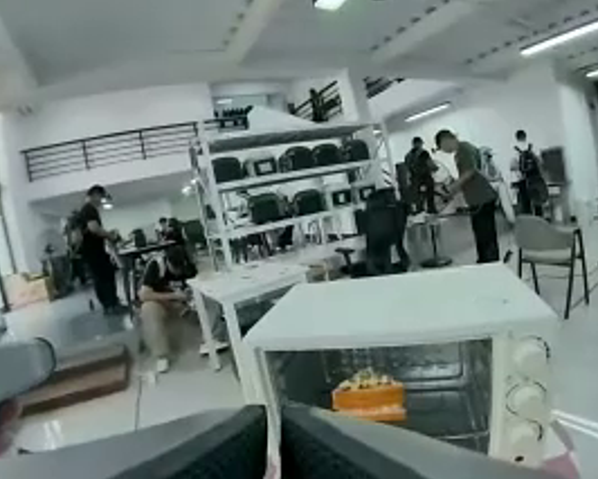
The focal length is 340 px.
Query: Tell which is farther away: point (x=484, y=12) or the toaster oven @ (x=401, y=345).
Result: point (x=484, y=12)
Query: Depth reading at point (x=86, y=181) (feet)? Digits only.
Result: 14.7
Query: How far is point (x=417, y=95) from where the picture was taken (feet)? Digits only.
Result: 15.9
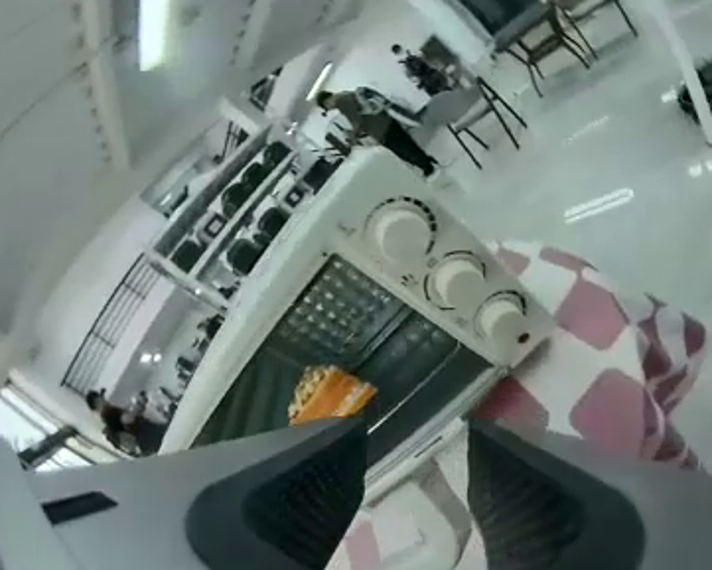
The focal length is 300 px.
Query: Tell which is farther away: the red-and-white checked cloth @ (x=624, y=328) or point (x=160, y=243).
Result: point (x=160, y=243)
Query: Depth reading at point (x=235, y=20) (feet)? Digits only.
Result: 8.3
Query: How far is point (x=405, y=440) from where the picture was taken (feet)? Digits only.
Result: 1.1
